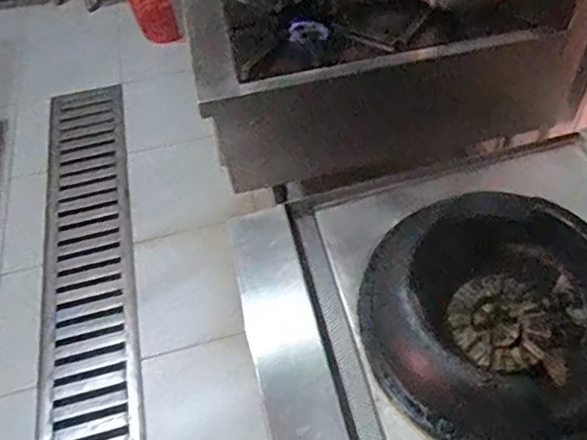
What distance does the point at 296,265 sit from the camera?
92.5 cm

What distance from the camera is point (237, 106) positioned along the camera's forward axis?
3.447 feet

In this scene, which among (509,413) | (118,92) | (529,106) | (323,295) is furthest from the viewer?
(118,92)

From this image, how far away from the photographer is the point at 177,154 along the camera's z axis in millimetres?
1996

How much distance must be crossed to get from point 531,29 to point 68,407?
4.697 feet

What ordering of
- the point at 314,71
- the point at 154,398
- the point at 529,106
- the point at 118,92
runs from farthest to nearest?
the point at 118,92
the point at 154,398
the point at 529,106
the point at 314,71

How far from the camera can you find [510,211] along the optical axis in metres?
0.910

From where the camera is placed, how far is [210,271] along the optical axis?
5.870 feet

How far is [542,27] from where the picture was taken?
1.044 m

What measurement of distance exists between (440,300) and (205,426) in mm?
840

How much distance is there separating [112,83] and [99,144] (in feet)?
1.080

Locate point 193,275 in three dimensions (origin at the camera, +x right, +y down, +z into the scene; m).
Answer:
(-0.299, 0.168, 1.791)

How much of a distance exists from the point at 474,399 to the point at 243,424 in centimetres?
86.1

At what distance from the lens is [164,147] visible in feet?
6.730

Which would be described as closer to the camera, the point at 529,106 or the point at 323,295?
the point at 323,295

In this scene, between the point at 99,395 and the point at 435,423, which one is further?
the point at 99,395

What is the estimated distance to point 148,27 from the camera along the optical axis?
235.8 cm

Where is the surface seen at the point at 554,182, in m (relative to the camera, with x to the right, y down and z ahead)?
(0.466, -0.066, 0.997)

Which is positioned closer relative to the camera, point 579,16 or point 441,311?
point 441,311

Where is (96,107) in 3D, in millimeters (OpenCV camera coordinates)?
(-732, -422, 2222)

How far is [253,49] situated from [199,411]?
948mm

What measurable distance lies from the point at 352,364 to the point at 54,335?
1.133m

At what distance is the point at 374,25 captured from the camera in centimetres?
112.4
